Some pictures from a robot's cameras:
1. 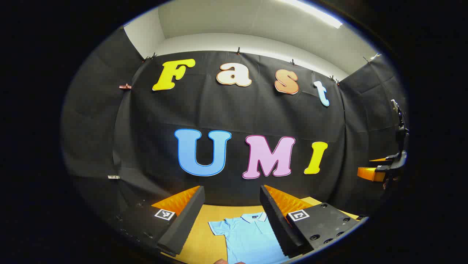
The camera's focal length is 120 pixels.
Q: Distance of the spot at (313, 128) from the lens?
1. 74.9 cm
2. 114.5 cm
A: 1
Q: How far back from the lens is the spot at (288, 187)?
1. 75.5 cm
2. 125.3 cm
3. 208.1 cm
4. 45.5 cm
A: 1
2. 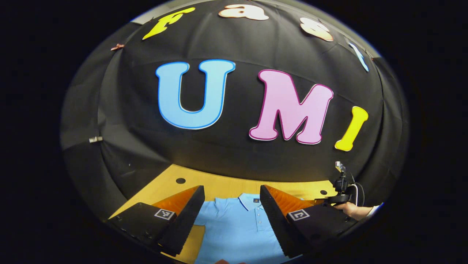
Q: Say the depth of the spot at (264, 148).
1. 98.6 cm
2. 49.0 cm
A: 2
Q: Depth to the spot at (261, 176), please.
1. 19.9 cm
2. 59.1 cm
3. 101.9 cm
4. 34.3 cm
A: 2
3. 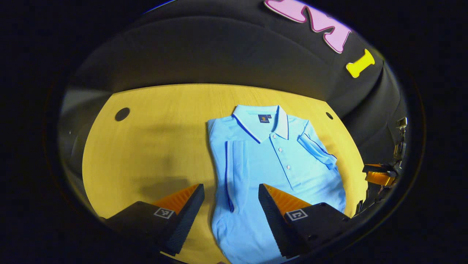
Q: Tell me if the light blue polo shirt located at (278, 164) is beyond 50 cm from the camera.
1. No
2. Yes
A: 1
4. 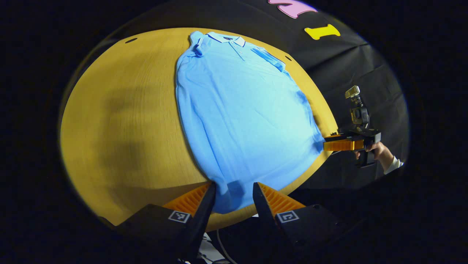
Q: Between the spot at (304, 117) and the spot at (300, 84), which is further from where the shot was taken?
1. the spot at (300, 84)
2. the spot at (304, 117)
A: 1
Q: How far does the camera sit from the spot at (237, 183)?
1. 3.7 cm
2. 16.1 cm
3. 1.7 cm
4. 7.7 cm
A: 2
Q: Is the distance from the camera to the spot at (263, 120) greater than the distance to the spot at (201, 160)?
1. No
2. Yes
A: 2
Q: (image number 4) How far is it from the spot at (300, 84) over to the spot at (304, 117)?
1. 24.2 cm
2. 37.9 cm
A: 1
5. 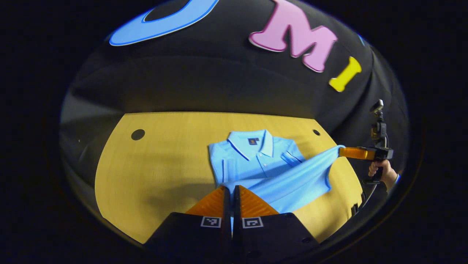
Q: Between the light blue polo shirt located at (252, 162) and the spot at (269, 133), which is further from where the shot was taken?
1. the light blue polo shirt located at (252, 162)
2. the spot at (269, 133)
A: 2
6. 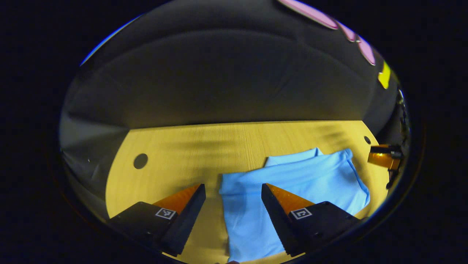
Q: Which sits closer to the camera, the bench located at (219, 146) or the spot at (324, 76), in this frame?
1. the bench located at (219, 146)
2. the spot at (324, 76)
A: 2
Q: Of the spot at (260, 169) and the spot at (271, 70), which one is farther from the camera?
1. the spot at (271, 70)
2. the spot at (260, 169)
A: 2
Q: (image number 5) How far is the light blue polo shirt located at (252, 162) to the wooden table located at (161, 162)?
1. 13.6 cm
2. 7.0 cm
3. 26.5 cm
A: 3
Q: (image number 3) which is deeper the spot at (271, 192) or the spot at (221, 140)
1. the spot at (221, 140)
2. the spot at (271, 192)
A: 1
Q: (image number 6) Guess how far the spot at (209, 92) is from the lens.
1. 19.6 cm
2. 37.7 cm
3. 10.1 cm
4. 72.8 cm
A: 1
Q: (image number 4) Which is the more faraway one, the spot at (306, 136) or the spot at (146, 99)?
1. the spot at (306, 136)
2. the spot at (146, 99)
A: 1
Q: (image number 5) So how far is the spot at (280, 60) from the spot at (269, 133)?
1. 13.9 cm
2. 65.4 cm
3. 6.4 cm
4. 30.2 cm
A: 4
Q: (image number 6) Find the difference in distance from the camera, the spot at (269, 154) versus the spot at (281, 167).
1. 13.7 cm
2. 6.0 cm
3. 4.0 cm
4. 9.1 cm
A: 3
